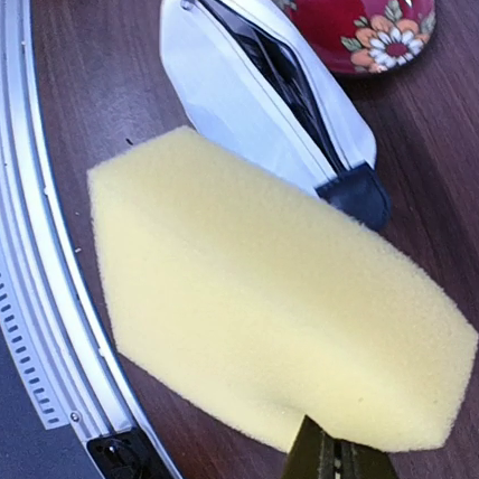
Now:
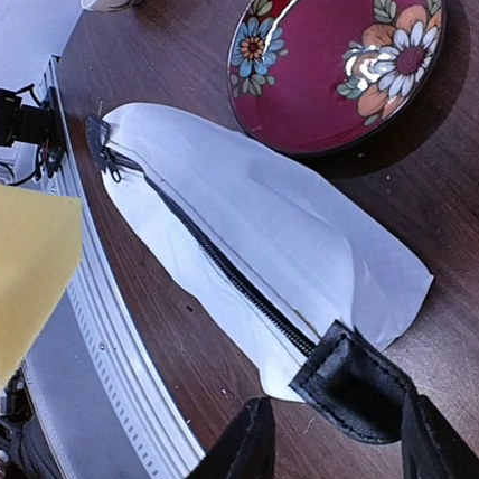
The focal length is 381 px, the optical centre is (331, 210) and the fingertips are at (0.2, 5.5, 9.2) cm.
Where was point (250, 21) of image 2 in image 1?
out of view
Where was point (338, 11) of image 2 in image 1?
out of view
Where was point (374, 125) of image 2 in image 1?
[362, 73]
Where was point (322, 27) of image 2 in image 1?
out of view
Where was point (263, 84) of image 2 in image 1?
[286, 5]
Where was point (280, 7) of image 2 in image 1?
out of view
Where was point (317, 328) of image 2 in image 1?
[350, 162]
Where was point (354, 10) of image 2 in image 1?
out of view
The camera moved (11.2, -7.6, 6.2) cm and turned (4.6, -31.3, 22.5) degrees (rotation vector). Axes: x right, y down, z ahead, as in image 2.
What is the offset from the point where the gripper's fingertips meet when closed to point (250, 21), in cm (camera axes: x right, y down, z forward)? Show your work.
Match in image 1: out of view, so can't triangulate
Depth by eye ≈ 25.5 cm
Right of the camera ≈ -6.1 cm
Down from the camera ≈ -14.1 cm
From the fingertips = (right, down, depth) - fingertips = (-6.1, -14.1, 25.5) - (0.2, 5.5, 9.2) = (-6.3, -19.6, 16.3) cm
Between the fingers? no
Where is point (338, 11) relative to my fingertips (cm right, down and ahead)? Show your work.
Match in image 1: out of view, so can't triangulate
Depth by eye ≈ 22.7 cm
Right of the camera ≈ 0.5 cm
Down from the camera ≈ -13.1 cm
From the fingertips = (right, down, depth) - fingertips = (0.5, -13.1, 22.7) - (0.2, 5.5, 9.2) = (0.3, -18.6, 13.5) cm
Between the fingers? no
